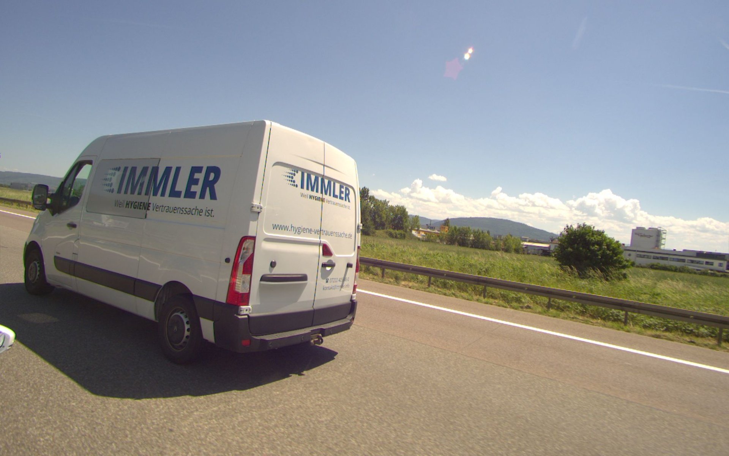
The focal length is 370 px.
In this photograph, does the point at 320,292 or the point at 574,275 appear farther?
the point at 574,275

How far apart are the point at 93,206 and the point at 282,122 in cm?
328

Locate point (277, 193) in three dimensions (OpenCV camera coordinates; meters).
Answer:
(-0.75, -0.36, 3.20)

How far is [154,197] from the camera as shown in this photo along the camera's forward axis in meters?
4.13

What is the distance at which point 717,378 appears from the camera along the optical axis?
623 centimetres

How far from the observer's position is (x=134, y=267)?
4.20 meters

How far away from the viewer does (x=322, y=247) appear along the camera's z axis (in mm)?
2892

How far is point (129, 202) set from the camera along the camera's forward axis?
4.34 meters

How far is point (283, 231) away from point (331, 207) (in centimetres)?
48

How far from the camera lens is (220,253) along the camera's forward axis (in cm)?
346

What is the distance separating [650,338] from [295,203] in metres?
10.3

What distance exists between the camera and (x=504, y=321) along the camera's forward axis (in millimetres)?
9108

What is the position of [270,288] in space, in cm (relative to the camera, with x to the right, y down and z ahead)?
(-79, 40, 310)

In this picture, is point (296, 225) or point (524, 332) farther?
point (524, 332)

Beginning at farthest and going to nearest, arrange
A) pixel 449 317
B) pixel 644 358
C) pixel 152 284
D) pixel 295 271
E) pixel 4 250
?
pixel 4 250
pixel 449 317
pixel 644 358
pixel 152 284
pixel 295 271

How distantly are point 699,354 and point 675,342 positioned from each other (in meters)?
1.03

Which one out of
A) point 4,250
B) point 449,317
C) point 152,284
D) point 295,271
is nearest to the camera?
point 295,271

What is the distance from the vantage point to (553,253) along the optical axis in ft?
55.0

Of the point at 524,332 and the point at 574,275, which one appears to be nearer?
the point at 524,332

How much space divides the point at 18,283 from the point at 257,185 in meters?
5.89

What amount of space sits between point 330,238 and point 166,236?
2044 millimetres

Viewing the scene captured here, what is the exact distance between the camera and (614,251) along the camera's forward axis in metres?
15.7

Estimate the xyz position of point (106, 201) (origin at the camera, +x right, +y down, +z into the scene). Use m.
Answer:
(-3.35, -0.45, 4.84)
